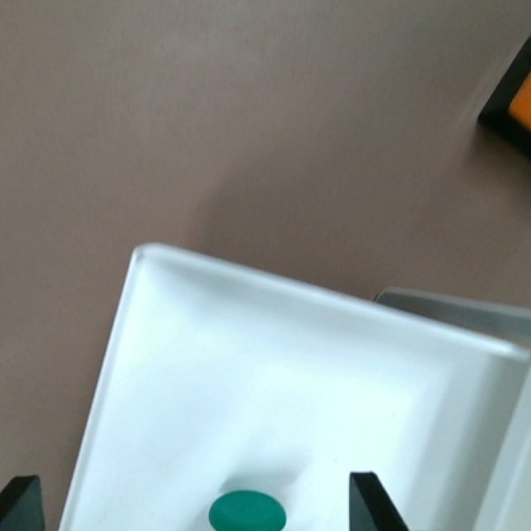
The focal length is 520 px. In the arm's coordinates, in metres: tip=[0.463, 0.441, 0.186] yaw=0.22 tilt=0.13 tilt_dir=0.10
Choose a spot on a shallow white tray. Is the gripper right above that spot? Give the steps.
Shallow white tray: at (227, 373)
Where the gripper would land: (179, 381)
Offset right in the picture: about 0.025 m
Offset up in the picture: about 0.003 m
Picture right, in the arm's axes = (cos(yaw), sin(yaw)) = (cos(0.22), sin(0.22)) = (0.976, 0.218)
Picture up, in the arm's axes = (-sin(yaw), cos(yaw)) = (-0.218, 0.976)
Move = offset right * picture right + offset up * picture up = 0.025 * (0.976, 0.218) + 0.003 * (-0.218, 0.976) = (0.024, 0.008) m
New position = tip + move = (0.463, 0.441) + (0.024, 0.008) = (0.487, 0.449) m
Distance to move = sqrt(0.024^2 + 0.008^2) = 0.025 m
Lined up (within 0.02 m)? 0.025 >= 0.02, so no
